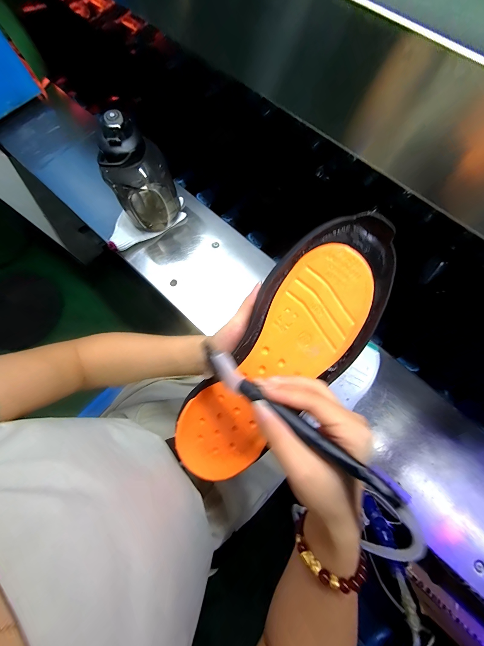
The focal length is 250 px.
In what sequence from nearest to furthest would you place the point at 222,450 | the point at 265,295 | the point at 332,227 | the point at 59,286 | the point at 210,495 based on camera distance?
the point at 332,227, the point at 265,295, the point at 222,450, the point at 210,495, the point at 59,286

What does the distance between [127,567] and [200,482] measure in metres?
0.20

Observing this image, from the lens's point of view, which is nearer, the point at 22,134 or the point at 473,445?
the point at 473,445

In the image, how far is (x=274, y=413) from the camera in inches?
7.39

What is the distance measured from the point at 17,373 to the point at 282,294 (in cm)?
27.1

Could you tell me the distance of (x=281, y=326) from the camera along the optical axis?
0.867 ft

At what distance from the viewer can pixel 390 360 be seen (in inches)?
20.32

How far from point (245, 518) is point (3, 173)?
1.14m

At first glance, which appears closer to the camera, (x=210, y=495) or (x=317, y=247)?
(x=317, y=247)

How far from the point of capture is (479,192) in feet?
1.73

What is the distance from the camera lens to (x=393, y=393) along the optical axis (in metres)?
0.50

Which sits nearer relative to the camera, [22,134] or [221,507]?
[221,507]

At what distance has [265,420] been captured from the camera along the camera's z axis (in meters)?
0.19

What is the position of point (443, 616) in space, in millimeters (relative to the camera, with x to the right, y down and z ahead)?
(385, 560, 472)

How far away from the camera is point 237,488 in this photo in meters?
0.36

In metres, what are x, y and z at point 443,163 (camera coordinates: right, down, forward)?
(0.439, -0.346, 0.538)

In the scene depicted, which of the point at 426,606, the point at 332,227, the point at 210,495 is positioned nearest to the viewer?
the point at 332,227

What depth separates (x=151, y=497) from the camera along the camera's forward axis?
21.8 cm

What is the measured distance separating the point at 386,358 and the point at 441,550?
1.069 ft

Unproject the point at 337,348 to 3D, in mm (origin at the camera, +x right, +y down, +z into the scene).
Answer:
(100, 26, 259)

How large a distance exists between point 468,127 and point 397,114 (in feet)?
0.43

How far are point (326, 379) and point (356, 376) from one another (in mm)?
271

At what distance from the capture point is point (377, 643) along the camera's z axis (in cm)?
55.5
